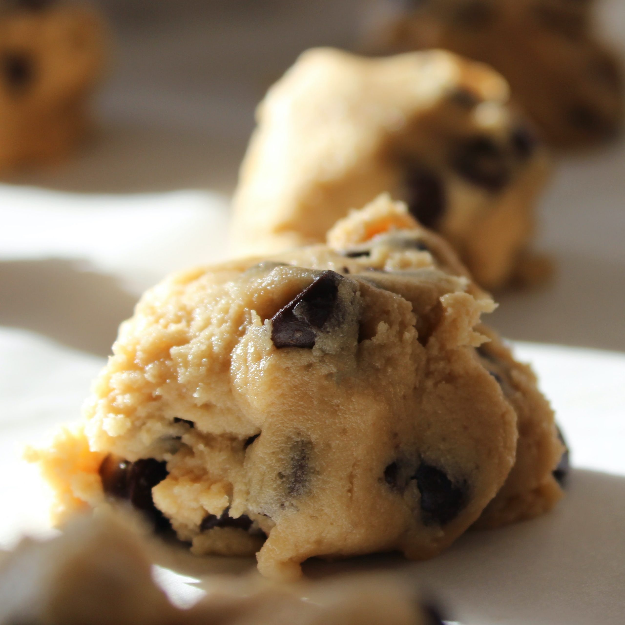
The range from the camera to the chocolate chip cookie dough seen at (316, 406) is 12.5 centimetres.
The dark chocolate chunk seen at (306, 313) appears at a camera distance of 12.5 centimetres.
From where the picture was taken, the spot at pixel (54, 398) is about 16.7 centimetres away.
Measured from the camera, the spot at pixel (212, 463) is 12.8 centimetres away.
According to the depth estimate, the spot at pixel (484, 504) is 13.0 centimetres from the camera.
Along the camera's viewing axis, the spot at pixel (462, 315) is 13.1 centimetres out.
